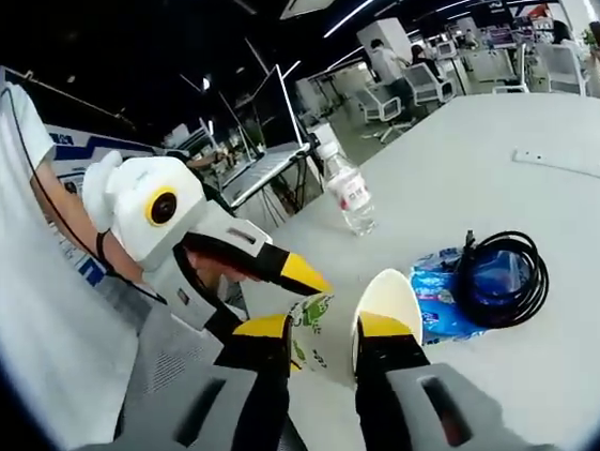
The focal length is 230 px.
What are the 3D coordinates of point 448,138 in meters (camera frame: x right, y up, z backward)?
(0.412, 0.239, -0.497)

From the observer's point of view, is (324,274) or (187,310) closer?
(187,310)

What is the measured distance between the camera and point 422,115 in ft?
8.958

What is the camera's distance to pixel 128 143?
3.456m

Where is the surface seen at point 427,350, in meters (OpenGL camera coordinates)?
(0.126, -0.131, -0.178)

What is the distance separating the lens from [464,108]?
59.7cm

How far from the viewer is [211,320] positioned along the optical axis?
133mm

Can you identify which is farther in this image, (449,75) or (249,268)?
(449,75)

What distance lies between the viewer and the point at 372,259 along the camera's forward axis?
1.097 feet

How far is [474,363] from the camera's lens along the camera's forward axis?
134mm

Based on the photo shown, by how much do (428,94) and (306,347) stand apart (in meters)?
3.019

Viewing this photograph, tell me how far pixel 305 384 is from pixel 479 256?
0.245 m

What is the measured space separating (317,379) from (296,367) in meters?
0.127

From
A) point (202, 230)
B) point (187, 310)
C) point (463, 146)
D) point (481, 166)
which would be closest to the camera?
point (187, 310)

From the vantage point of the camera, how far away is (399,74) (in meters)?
2.542

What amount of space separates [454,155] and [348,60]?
5.244 meters

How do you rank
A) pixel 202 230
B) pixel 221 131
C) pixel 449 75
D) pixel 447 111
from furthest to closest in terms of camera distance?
pixel 221 131 → pixel 449 75 → pixel 447 111 → pixel 202 230

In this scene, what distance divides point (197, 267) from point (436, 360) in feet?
0.821

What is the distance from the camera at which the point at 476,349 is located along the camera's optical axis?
14.3 centimetres

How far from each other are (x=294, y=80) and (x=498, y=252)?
5343 millimetres

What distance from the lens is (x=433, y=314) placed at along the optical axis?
0.177 meters

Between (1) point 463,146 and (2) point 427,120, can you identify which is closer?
(1) point 463,146

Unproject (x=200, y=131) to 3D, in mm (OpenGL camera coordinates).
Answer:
(-2167, 1974, -4218)
